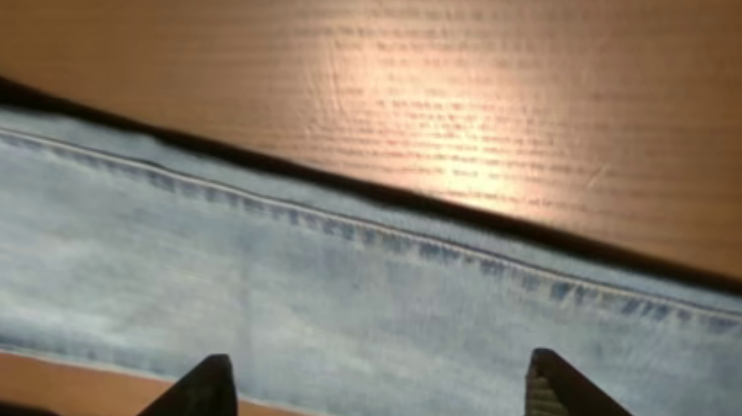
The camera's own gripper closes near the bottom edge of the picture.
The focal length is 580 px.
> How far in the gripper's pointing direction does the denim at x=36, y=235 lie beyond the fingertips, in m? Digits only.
0.175
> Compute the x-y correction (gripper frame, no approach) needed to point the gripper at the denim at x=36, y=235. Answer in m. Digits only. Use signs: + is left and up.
(0.170, -0.068)
